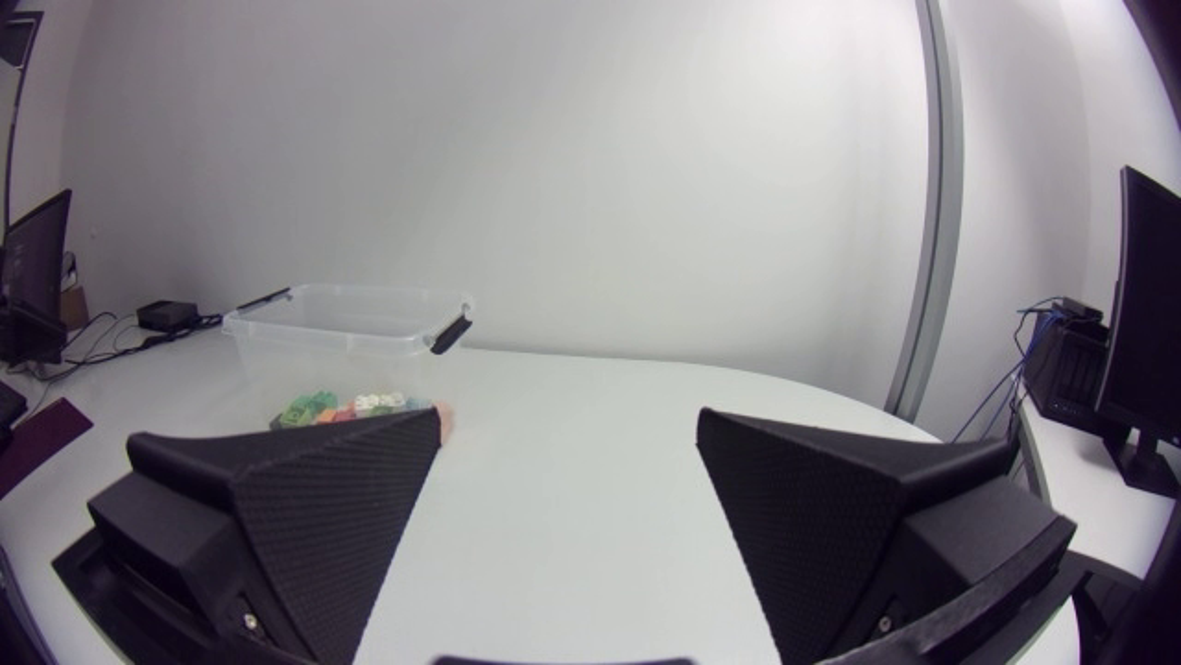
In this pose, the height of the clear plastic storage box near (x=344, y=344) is 7.0in.
